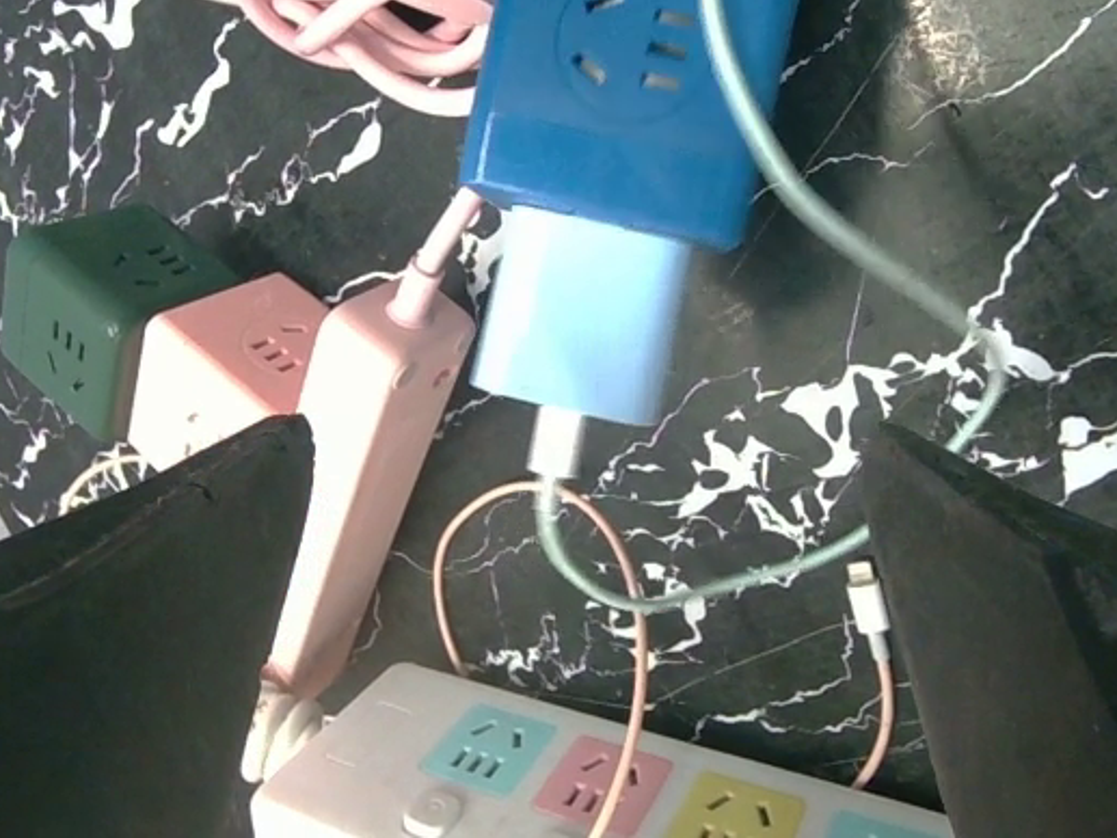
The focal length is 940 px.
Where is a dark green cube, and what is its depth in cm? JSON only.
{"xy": [109, 266], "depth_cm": 30.7}
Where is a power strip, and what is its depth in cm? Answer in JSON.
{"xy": [446, 761], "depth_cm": 29.7}
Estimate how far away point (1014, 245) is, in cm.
22.2
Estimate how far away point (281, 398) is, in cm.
29.0
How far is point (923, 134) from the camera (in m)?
0.226
